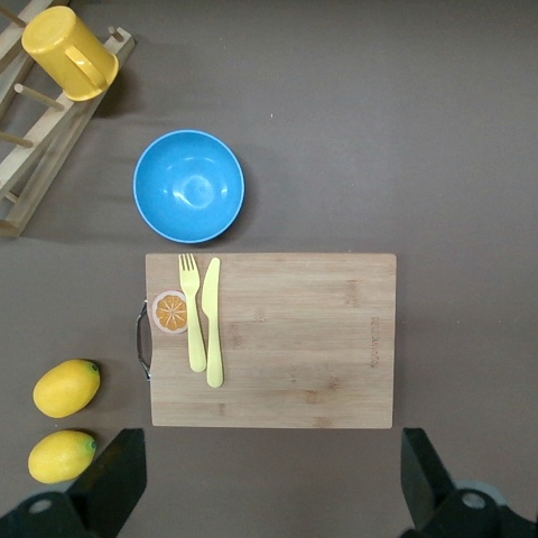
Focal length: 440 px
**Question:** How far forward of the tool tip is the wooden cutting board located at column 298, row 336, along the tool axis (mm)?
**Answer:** 408

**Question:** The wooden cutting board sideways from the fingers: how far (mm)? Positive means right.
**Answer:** +6

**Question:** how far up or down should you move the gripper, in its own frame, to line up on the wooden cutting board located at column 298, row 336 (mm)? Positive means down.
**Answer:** +57

